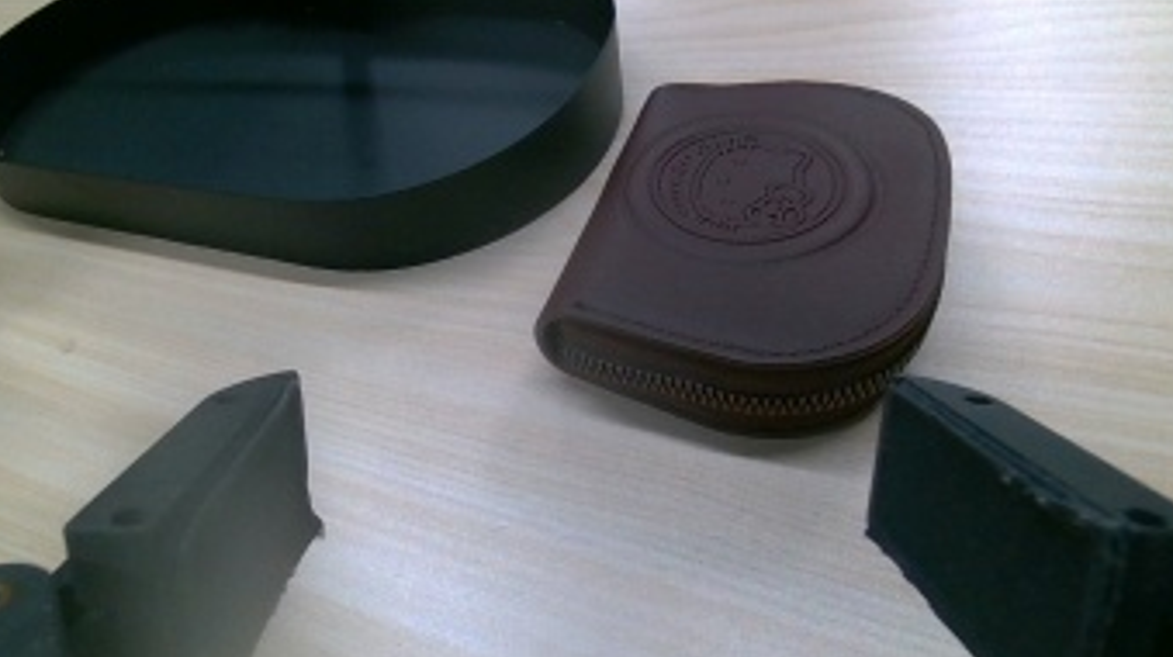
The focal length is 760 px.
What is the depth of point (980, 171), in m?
0.21
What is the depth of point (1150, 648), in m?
0.06
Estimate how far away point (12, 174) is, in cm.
27.7
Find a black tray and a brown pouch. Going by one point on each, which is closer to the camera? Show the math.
Black tray: at (320, 108), depth ≈ 30.2 cm
Brown pouch: at (745, 299), depth ≈ 16.8 cm
Comparison: 16.8 < 30.2
Answer: brown pouch
